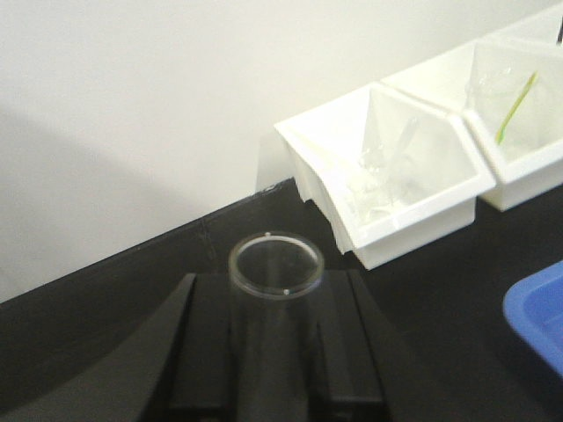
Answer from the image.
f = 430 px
Q: If you measured straight from pixel (65, 52) to pixel (252, 38) with a ruler, what would you get in cm? Number only.
A: 23.4
Q: Let me know the depth of pixel (252, 38). Give it in cm. Number only.
A: 58.1
Q: Estimate depth: pixel (39, 178). Give it in cm. Number only.
A: 58.1
Q: From the camera's point of view, which is nearer: pixel (52, 122) or pixel (233, 405)?
A: pixel (233, 405)
Q: how far pixel (52, 122) from pixel (233, 405)
Give it in cm. Number only.
A: 57.0
Q: Pixel (65, 52) and pixel (424, 225): which is further from the camera?
A: pixel (65, 52)
Q: If you stretched a string from pixel (39, 178) straight to pixel (424, 225), how long would it be in cm? Number only.
A: 49.1
Q: How far away from the viewer does pixel (550, 207) sit in cm? Number only.
A: 45.4
